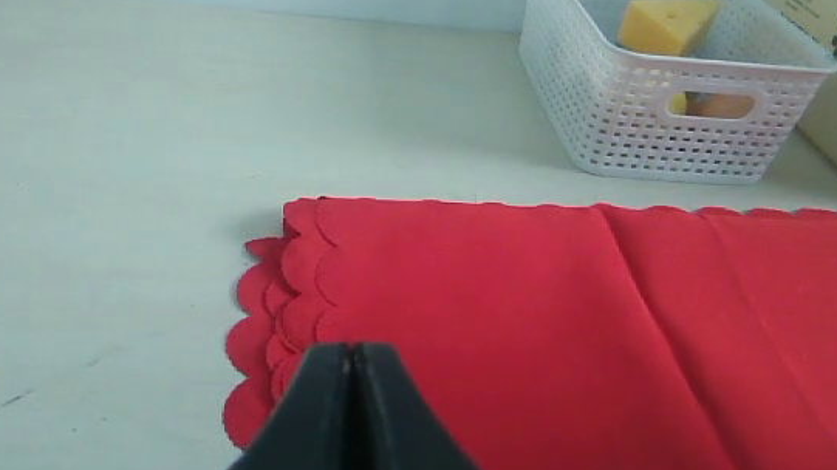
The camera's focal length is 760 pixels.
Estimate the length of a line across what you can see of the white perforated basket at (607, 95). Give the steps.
Actual size: about 22.0 cm
Opposite edges: (521, 52), (824, 78)
Size in pixels = sqrt((824 - 521)^2 + (78 - 52)^2) = 304 px
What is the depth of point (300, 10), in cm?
66.2
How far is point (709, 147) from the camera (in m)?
0.489
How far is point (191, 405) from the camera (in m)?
0.320
